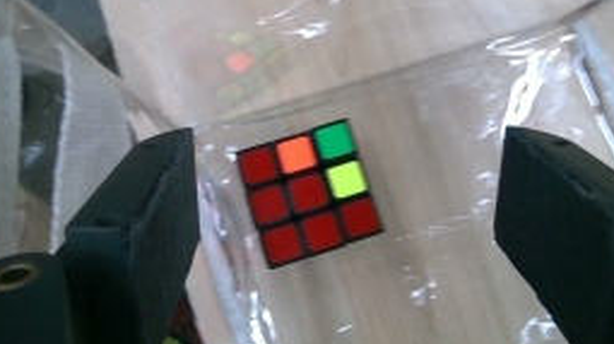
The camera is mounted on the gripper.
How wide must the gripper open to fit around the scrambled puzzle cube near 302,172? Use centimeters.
5.6 cm

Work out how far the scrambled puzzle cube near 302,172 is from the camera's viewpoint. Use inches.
9.6 in

